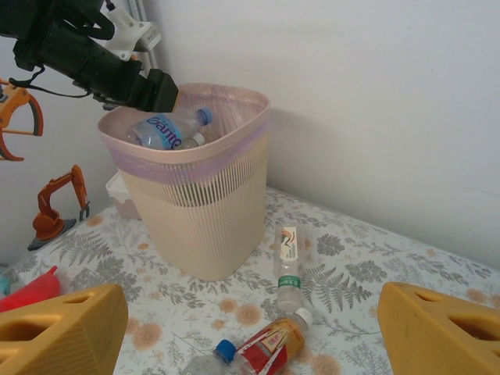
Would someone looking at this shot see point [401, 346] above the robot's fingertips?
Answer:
no
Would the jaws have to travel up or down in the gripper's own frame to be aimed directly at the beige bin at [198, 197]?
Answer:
down
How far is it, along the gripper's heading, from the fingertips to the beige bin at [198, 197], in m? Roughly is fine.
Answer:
0.33 metres
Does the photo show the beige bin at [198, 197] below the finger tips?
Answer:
no
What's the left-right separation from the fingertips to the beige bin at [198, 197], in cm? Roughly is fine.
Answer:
8 centimetres to the left
